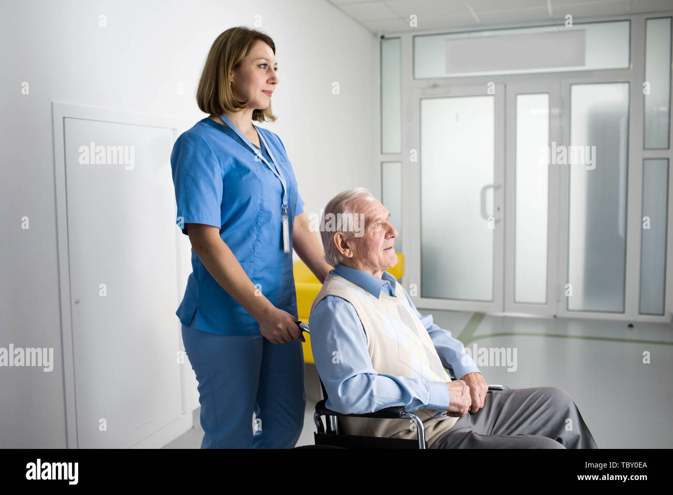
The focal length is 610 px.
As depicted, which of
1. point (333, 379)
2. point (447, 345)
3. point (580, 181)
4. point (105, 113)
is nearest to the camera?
point (333, 379)

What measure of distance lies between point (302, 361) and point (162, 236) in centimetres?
140

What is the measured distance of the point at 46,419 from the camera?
2.39 m

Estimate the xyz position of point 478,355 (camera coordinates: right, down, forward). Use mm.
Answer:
(1117, 852, 4805)

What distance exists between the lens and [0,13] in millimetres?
2109

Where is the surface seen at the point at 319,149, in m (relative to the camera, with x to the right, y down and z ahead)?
(-0.14, -0.81, 5.05)

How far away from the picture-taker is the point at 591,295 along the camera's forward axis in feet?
19.7

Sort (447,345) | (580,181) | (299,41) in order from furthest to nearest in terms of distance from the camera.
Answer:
(580,181) > (299,41) > (447,345)

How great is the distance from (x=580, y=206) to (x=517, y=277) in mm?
921

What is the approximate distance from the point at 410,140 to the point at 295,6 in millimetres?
2300

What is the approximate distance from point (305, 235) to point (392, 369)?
59 cm

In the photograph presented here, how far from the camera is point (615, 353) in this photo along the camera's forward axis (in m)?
4.77

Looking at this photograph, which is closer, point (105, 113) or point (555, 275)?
point (105, 113)

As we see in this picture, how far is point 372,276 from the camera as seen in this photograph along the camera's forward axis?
6.30 feet

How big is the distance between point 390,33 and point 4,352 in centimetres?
525

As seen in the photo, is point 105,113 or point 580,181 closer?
point 105,113

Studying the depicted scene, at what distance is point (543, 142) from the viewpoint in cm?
599

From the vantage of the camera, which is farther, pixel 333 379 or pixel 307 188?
pixel 307 188

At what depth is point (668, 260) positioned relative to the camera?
5.73m

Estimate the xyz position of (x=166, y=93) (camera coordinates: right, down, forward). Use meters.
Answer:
(-0.86, -0.78, 3.09)

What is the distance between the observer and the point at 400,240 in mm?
6684

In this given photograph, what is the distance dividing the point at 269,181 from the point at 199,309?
445 millimetres

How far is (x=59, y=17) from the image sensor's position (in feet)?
7.82
